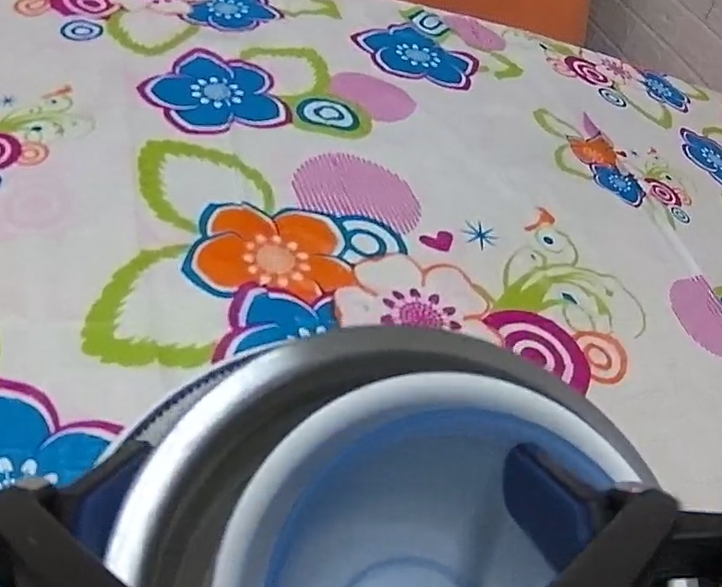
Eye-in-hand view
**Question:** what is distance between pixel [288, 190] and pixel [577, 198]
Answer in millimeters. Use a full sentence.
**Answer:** The distance of pixel [288, 190] from pixel [577, 198] is about 178 mm.

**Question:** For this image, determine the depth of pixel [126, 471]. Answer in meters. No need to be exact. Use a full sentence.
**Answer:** Seen from the camera, pixel [126, 471] lies at a depth of 0.12 m.

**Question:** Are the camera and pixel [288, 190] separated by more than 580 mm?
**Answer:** nope

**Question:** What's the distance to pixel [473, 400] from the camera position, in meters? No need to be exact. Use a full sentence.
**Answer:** Pixel [473, 400] lies at roughly 0.14 m from the camera.

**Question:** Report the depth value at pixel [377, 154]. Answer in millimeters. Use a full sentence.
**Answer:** The depth of pixel [377, 154] is 337 mm.

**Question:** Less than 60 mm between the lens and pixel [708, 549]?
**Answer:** nope

